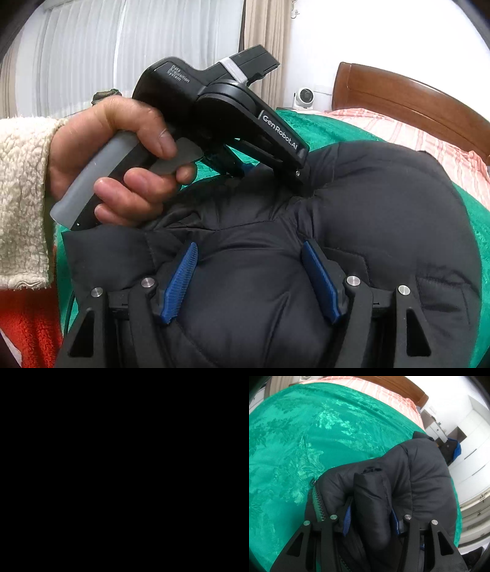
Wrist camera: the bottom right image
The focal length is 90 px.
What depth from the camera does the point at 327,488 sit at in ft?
0.32

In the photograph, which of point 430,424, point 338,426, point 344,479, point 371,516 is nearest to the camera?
point 371,516

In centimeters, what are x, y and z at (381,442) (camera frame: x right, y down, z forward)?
(3.7, -9.8, 26.6)

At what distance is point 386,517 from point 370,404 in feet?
1.90

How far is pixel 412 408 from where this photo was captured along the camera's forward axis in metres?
1.13

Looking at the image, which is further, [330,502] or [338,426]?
[338,426]

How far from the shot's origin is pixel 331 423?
0.653ft

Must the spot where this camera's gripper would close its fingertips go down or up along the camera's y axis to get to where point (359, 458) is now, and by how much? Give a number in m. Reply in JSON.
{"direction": "up", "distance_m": 0.071}

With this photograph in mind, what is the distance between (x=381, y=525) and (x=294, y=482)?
0.13m

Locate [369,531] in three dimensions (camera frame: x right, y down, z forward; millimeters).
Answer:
(0, 51, 76)

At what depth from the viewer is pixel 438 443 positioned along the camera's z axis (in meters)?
1.47

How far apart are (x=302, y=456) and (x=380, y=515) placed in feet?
0.50

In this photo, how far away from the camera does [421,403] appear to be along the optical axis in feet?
3.73

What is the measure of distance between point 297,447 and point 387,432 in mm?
300

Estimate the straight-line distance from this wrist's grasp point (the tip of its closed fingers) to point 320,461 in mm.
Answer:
102

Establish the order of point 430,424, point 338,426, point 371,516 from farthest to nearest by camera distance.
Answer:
point 430,424 → point 338,426 → point 371,516

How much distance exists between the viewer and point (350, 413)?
27.0 cm

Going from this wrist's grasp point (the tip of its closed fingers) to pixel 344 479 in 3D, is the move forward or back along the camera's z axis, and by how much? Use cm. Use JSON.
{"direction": "back", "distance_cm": 2.6}

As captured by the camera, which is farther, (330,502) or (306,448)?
(306,448)

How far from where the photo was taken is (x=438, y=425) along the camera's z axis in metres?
1.25

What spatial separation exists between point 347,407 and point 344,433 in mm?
179

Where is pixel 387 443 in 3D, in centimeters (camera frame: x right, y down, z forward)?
(6.1, -10.5, 28.7)

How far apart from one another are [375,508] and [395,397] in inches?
59.40

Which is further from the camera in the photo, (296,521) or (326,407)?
(326,407)

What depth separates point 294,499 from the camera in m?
0.10

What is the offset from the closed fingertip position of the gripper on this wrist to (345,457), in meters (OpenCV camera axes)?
(-0.044, -0.069, 0.041)

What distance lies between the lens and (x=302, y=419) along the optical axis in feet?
0.52
